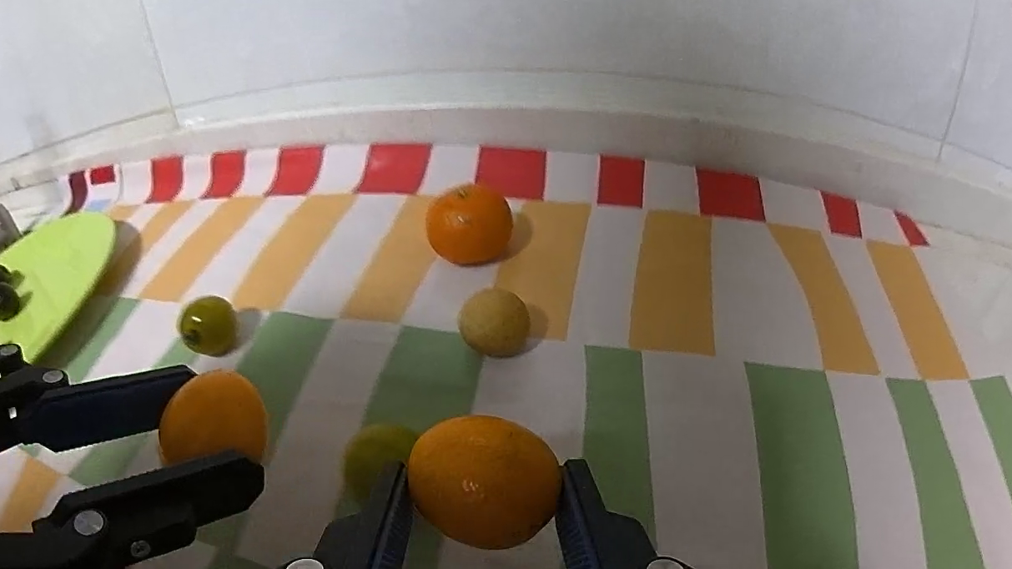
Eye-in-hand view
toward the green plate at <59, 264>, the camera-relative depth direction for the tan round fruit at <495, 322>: farther
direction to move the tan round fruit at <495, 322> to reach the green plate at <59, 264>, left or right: left
